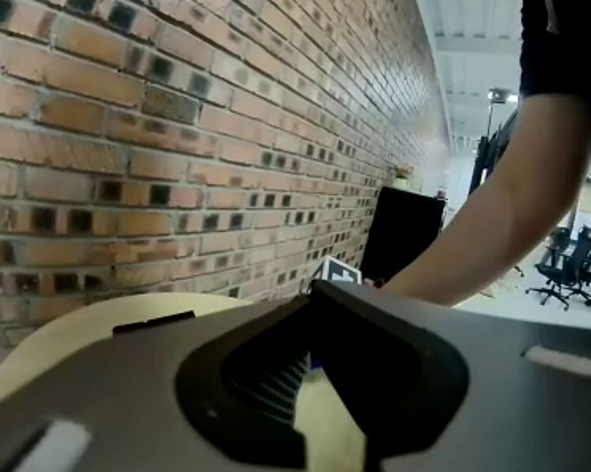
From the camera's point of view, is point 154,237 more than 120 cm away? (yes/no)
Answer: no
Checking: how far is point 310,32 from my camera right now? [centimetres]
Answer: 56.8 cm
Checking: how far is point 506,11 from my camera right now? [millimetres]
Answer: 1155 mm
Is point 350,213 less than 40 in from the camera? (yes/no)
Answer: no
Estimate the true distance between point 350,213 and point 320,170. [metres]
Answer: 0.452 m
